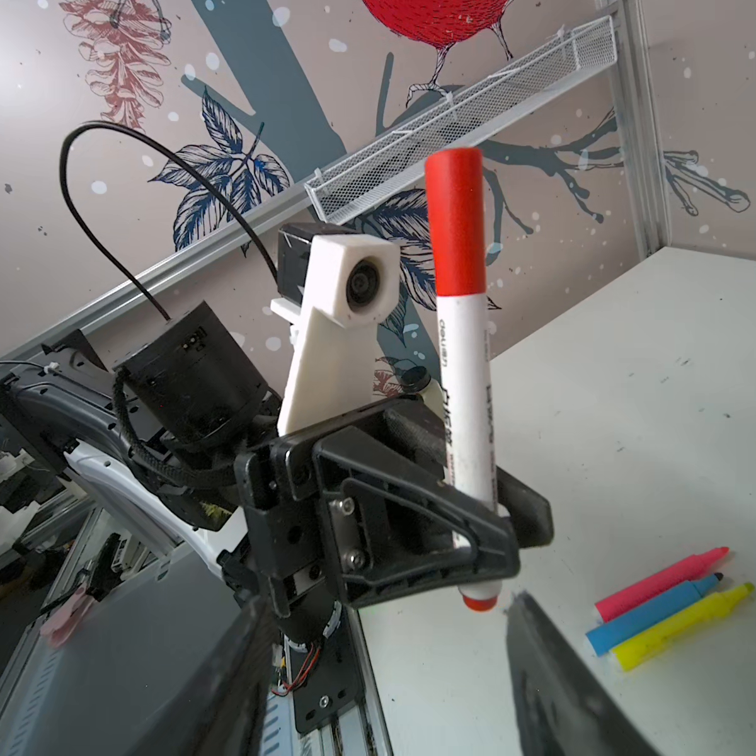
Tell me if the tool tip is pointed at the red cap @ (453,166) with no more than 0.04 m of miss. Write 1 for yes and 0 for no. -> 0
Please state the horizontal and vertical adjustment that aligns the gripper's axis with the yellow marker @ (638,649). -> Right by 0.192 m, down by 0.237 m.
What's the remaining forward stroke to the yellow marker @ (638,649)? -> About 0.137 m.
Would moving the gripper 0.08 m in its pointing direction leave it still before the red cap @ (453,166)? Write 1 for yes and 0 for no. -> 0
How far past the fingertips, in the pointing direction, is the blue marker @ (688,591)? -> About 0.164 m.
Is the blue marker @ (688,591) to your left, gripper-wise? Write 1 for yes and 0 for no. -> 0
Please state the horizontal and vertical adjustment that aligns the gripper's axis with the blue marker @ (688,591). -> Right by 0.241 m, down by 0.212 m.
